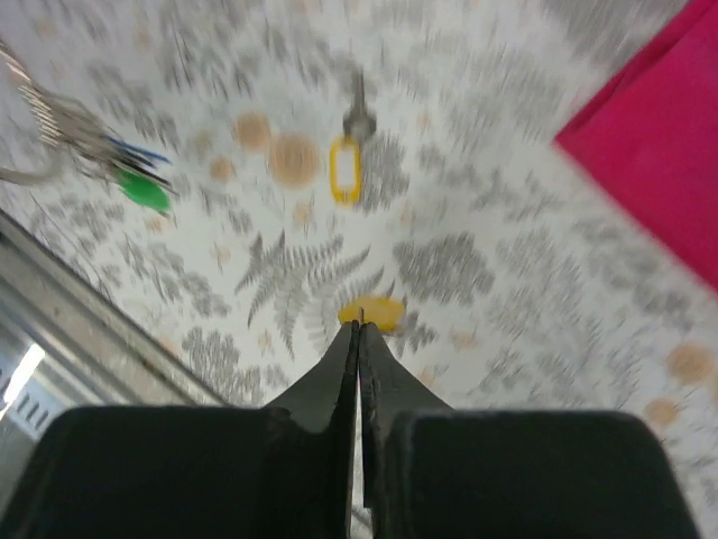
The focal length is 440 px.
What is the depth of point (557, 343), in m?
0.312
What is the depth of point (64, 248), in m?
0.359
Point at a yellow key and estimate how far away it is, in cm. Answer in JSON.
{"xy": [383, 311], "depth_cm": 32.7}
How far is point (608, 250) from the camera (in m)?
0.307
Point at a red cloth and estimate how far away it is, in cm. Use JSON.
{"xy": [644, 137], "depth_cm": 27.8}
